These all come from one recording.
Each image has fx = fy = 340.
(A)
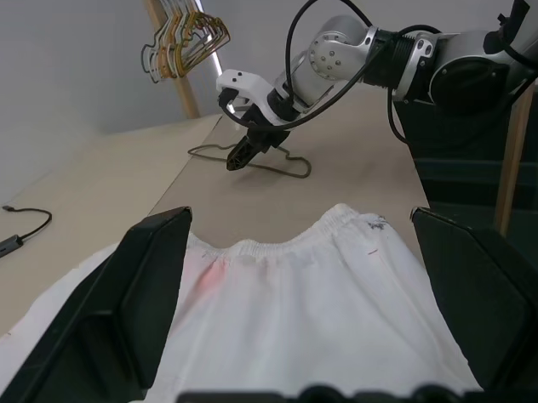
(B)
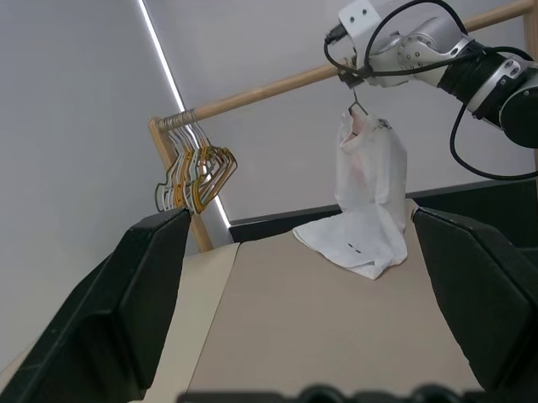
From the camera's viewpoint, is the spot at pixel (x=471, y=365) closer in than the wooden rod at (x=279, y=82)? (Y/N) Y
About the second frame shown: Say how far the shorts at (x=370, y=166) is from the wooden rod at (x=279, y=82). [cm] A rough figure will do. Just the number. 26
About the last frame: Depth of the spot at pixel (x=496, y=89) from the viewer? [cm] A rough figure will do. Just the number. 33
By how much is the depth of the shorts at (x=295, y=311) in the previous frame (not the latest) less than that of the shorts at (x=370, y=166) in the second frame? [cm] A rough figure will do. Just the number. 30
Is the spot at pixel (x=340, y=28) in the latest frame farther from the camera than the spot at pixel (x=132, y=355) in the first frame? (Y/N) Y
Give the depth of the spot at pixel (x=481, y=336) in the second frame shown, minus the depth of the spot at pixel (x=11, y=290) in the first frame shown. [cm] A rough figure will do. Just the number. -35
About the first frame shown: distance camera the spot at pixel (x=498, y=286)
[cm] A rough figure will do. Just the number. 7
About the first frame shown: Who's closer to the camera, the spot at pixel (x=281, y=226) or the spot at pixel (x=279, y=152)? spot at pixel (x=281, y=226)
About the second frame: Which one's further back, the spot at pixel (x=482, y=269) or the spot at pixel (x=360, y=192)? spot at pixel (x=360, y=192)
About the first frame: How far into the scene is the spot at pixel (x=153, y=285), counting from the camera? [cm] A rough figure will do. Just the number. 7
